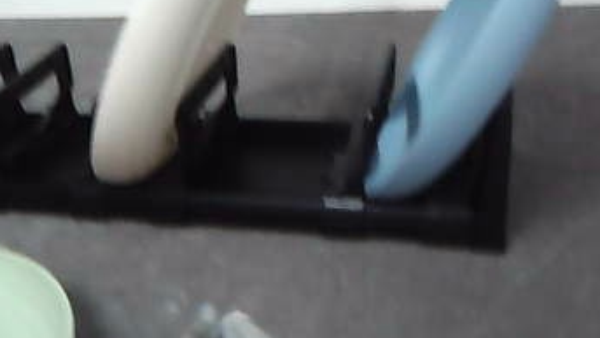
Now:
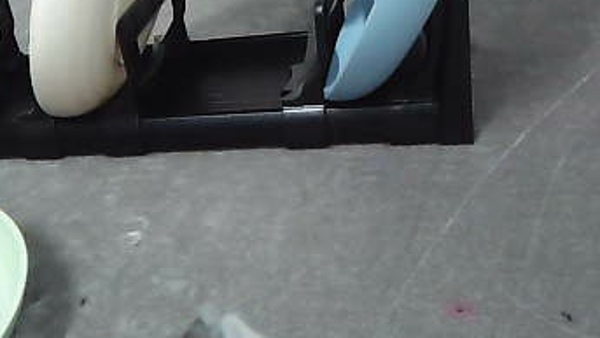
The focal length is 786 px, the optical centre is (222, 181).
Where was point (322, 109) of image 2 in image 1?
[362, 204]
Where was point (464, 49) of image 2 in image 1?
[504, 162]
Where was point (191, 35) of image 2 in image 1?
[239, 114]
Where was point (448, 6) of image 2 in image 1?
[491, 123]
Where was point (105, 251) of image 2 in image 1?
[144, 322]
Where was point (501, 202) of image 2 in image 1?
[527, 317]
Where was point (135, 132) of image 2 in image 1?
[180, 205]
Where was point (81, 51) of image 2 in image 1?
[140, 129]
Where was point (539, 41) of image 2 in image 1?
[574, 154]
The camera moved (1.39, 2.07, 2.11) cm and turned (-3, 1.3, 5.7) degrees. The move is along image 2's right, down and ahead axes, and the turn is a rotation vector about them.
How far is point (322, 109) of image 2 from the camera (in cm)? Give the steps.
Match in image 1: (362, 204)
Lens distortion: small
Corrected for the turn = (362, 204) rotated by (3, -1.3, -5.7) degrees = (343, 150)
Disparity in y = 150 - 109 = 41 px
Pixels from centre = 150 - 181 = -31 px
Depth = (focal length × move down - pixels from centre × move ahead) / disparity = (786 × 2.07 - (-31) × 2.11) / 41 = (1627.02 - (-65.41)) / 41 = 1692.43 / 41 = 41.3 cm
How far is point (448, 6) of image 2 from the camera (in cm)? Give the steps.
Match in image 1: (491, 123)
Lens distortion: small
Corrected for the turn = (491, 123) rotated by (3, -1.3, -5.7) degrees = (464, 56)
Disparity in y = 56 - 6 = 50 px
Pixels from centre = 56 - 181 = -125 px
Depth = (focal length × move down - pixels from centre × move ahead) / disparity = (786 × 2.07 - (-125) × 2.11) / 50 = (1627.02 - (-263.75)) / 50 = 1890.77 / 50 = 37.8 cm
